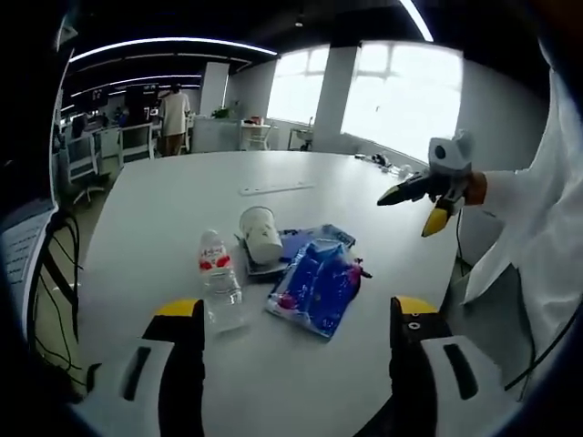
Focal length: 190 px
Operator: Is the sign of range_to(the white paper cup at pixel column 258, row 220) minus range_to(the plastic bottle at pixel column 223, row 298) negative or positive?
Robot: positive
Operator: Would an on-camera flash light the plastic bottle at pixel column 223, row 298 less strongly than the white paper cup at pixel column 258, row 220?
Robot: no
